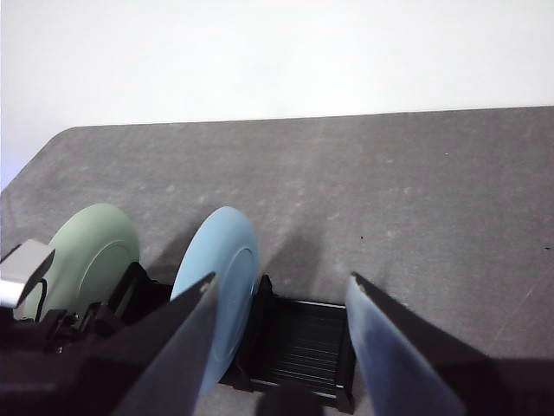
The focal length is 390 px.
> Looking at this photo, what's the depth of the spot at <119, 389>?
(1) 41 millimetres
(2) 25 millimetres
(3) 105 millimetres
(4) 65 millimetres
4
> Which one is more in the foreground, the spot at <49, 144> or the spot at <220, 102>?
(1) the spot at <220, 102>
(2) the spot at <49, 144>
1
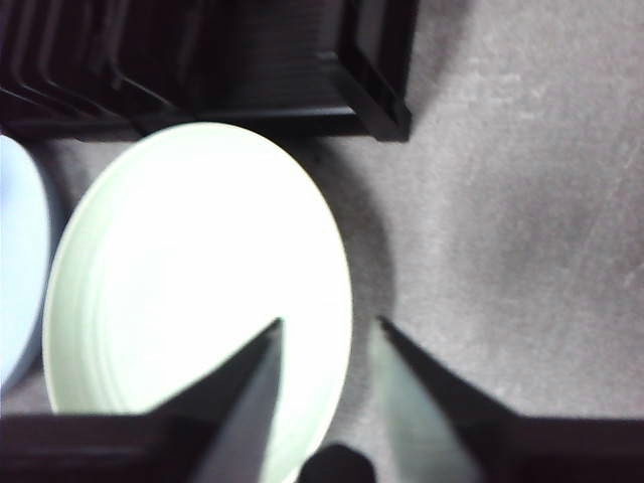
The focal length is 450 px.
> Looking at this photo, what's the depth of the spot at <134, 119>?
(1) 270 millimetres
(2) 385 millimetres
1
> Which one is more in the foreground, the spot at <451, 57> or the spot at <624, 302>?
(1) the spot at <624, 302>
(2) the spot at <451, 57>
1
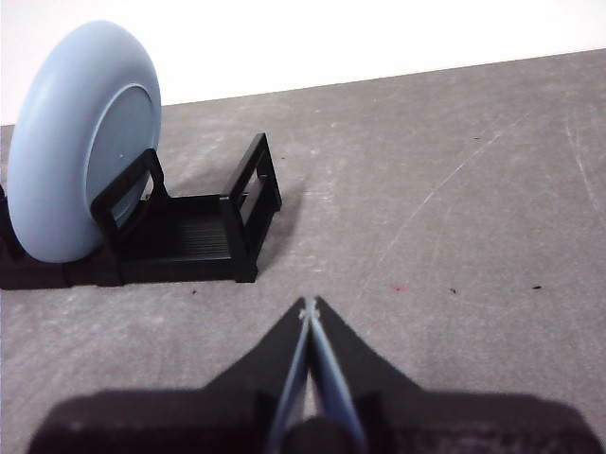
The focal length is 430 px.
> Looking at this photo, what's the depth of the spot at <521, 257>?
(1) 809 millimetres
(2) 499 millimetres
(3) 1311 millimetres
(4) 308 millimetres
4
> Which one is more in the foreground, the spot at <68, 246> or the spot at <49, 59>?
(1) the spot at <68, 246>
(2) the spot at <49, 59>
2
